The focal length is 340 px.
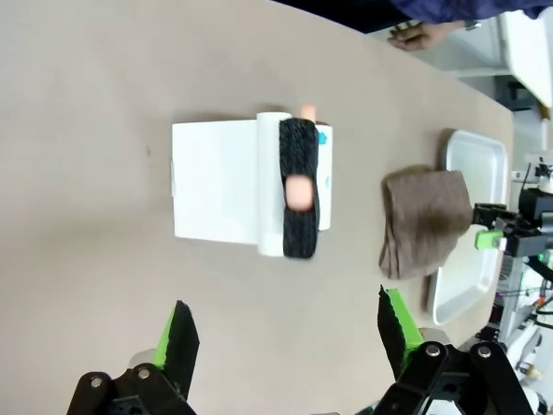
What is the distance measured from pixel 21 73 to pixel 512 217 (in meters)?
0.57

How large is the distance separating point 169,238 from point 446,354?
0.857ft

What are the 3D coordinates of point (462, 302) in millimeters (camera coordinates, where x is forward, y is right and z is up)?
(644, 409, -206)

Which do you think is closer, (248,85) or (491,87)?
(248,85)

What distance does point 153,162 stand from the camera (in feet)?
0.94

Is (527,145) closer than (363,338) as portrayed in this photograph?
No

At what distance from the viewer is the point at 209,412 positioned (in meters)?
0.35

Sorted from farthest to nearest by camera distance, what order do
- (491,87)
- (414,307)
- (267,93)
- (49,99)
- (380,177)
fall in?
1. (491,87)
2. (414,307)
3. (380,177)
4. (267,93)
5. (49,99)

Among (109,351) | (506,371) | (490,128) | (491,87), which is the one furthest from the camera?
(491,87)

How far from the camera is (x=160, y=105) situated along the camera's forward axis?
280 millimetres

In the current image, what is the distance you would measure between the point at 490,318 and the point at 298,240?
2.08m

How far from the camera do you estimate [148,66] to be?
268 millimetres

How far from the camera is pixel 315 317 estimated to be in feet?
1.37

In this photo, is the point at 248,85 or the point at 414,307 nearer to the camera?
the point at 248,85

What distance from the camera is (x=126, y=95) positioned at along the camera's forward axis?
0.26 m

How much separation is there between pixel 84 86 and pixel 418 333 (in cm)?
29.0

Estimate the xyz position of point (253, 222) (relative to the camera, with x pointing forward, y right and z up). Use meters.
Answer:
(0.270, -0.018, -0.012)

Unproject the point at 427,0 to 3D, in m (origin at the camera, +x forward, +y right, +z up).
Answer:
(0.423, 0.232, 0.326)

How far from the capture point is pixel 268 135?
9.53 inches

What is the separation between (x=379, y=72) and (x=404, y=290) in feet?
1.13

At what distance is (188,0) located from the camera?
0.899 feet

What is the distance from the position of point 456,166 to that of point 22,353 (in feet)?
2.30

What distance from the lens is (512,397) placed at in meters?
0.07
